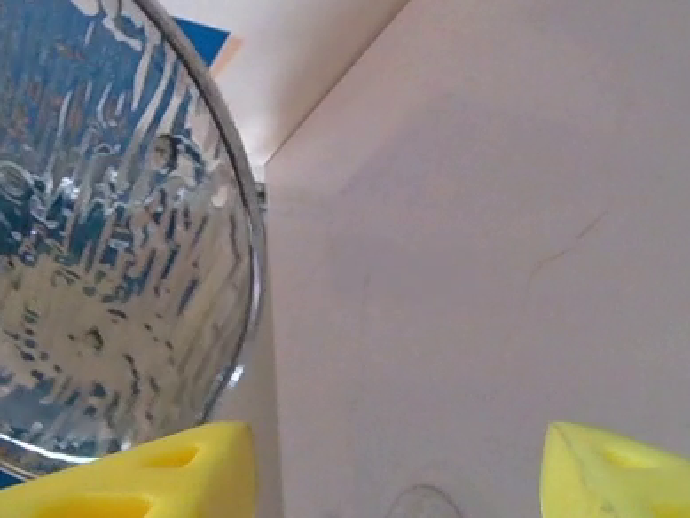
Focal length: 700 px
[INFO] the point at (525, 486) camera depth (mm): 439
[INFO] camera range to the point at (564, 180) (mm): 434
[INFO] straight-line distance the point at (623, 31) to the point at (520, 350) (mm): 211
